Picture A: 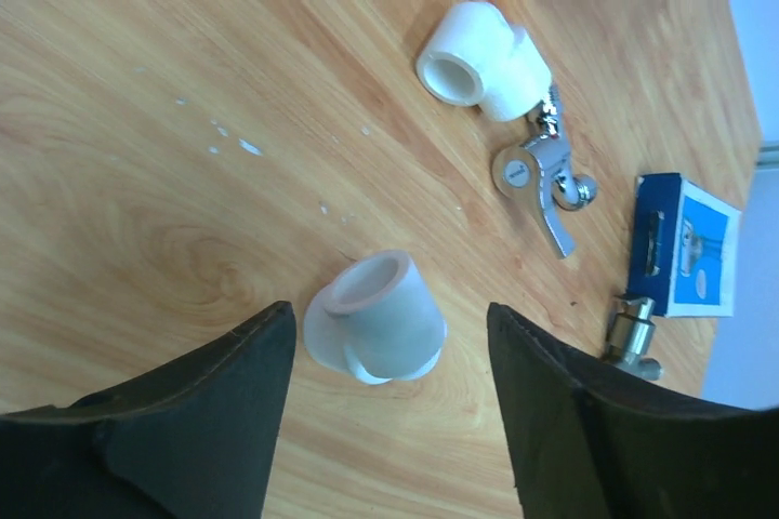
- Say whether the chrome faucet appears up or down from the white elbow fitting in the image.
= down
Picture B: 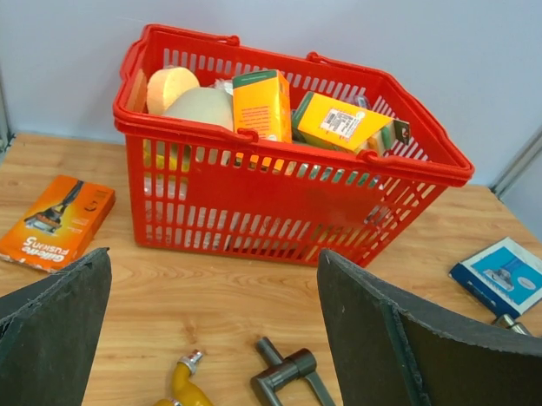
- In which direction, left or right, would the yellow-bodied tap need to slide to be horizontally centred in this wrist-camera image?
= right
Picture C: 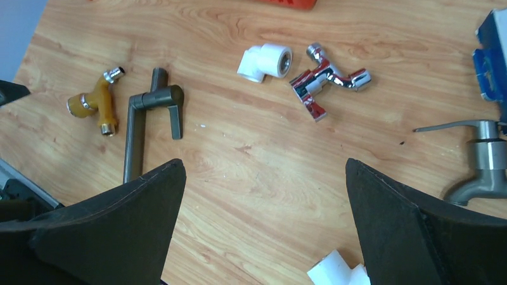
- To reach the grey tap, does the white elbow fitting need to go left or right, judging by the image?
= right
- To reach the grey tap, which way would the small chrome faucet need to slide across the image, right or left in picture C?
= right
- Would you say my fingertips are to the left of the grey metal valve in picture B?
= Yes
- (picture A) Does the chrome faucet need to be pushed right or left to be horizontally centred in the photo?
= left
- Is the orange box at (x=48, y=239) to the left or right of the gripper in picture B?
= left
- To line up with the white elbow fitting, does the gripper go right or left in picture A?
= right
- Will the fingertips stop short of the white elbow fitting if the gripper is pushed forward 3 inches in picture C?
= Yes
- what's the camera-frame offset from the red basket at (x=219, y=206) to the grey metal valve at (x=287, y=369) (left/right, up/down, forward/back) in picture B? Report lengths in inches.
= right 3.2, down 7.7 and back 2.2
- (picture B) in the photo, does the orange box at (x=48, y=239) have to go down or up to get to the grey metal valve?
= down
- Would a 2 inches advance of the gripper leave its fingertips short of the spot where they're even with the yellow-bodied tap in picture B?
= No
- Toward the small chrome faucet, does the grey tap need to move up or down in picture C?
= up
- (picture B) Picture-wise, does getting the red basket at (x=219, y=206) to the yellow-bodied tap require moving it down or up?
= down
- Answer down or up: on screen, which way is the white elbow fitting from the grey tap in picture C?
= up
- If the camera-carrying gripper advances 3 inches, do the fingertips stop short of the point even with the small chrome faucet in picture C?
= Yes
